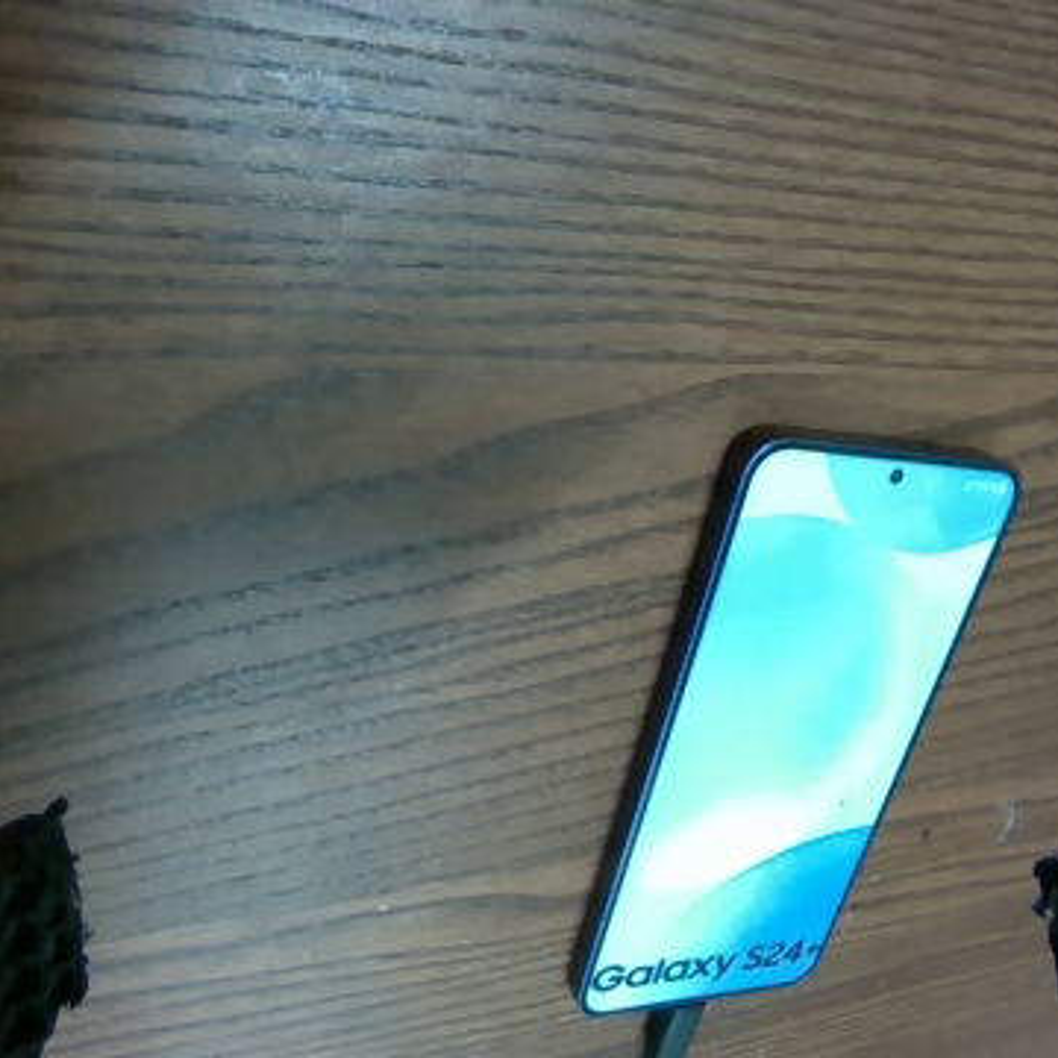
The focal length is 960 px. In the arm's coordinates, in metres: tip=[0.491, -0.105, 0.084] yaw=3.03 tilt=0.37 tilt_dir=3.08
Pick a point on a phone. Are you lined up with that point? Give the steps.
Phone: pixel (853, 530)
Where the gripper would land: (356, 520)
Offset right in the picture ~ 0.103 m
Offset up in the picture ~ -0.015 m
Picture right, in the arm's axes = (cos(yaw), sin(yaw)) = (cos(3.03), sin(3.03)) = (-0.994, 0.111)
Picture up, in the arm's axes = (-sin(yaw), cos(yaw)) = (-0.111, -0.994)
Move = offset right * picture right + offset up * picture up = 0.103 * (-0.994, 0.111) + (-0.015) * (-0.111, -0.994) = (-0.101, 0.026) m
Target = tip + move = (0.491, -0.105) + (-0.101, 0.026) = (0.390, -0.079) m
Length of the move = sqrt((-0.101)**2 + 0.026**2) = 0.104 m
Lined up (within 0.02 m)? 0.104 >= 0.02, so no
